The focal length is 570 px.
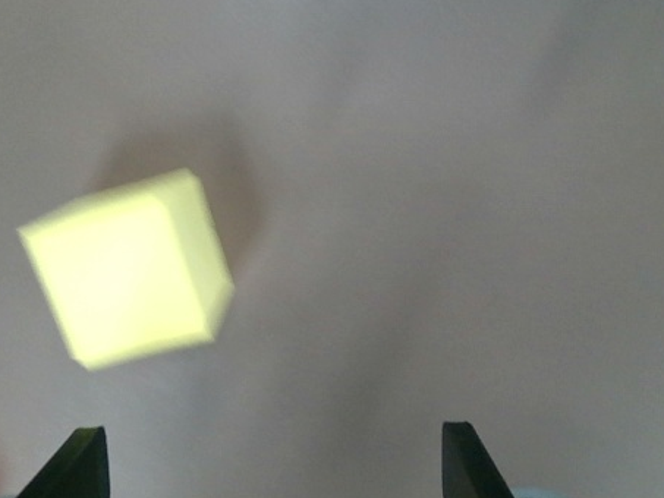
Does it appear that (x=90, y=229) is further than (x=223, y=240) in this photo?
No

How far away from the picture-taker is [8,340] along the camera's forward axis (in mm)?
306

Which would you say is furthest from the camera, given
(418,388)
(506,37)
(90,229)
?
(418,388)

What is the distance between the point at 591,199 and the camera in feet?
0.932

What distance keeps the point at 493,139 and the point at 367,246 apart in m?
0.081

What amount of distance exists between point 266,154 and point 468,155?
99 mm

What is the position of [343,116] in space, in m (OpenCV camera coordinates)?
(0.006, -0.064, 0.271)

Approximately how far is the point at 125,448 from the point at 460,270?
0.708 ft

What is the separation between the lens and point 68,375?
1.028 ft

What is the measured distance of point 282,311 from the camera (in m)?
0.302

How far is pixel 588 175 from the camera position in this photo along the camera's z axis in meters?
0.280

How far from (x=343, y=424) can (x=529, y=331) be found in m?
0.114

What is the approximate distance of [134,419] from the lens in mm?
322

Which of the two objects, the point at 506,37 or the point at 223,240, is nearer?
the point at 506,37

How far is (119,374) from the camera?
313 mm

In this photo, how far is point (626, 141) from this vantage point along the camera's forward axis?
27.5 centimetres

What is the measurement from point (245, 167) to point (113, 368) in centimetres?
13.6

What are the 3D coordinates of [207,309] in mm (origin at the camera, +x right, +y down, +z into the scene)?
(-55, 27, 248)

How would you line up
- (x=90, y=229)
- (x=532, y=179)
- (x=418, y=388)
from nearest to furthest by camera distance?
(x=90, y=229) → (x=532, y=179) → (x=418, y=388)

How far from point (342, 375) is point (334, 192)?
0.335 ft

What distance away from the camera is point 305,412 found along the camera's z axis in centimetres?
32.0

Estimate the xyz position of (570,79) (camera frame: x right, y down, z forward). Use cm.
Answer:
(11.2, -8.0, 26.6)

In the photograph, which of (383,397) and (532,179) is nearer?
(532,179)
